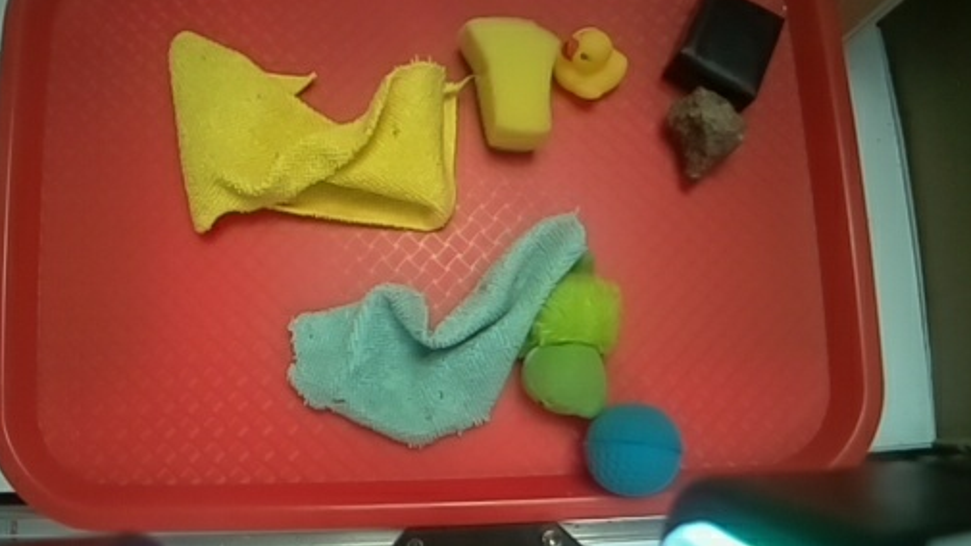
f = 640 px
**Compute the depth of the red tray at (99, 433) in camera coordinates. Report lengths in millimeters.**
~280 millimeters

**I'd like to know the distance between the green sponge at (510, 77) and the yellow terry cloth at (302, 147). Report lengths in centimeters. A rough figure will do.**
~9 centimeters

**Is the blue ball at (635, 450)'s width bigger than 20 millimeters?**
yes

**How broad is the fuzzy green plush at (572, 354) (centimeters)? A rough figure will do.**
~4 centimeters

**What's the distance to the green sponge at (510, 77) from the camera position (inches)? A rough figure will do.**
~11 inches

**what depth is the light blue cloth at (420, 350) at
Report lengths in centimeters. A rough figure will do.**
~27 centimeters

